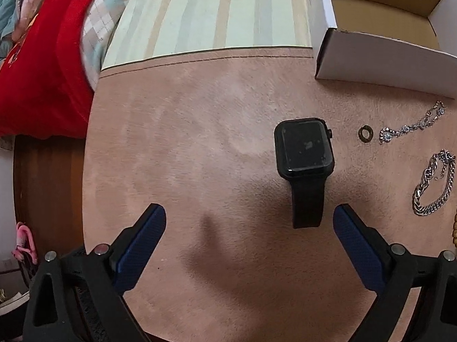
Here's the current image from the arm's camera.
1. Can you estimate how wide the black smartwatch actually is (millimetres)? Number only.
31
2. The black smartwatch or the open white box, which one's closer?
black smartwatch
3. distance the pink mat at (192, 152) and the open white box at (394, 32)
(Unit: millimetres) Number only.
243
